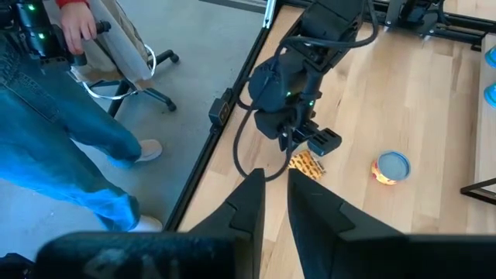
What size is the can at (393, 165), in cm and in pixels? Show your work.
Actual size ~ 7.3 cm
Opposite edges: (378, 180), (404, 155)
Size in the image = sqrt((404 - 378)**2 + (180 - 155)**2) = 36 px
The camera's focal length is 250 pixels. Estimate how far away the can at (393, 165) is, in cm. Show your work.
Distance = focal length * actual size / size in the image = 250 * 7.3 / 36 = 50.7 cm
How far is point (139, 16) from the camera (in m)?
1.96
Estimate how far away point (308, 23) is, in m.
0.34
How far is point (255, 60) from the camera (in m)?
0.68
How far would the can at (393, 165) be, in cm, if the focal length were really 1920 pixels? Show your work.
Distance = focal length * actual size / size in the image = 1920 * 7.3 / 36 = 389.3 cm
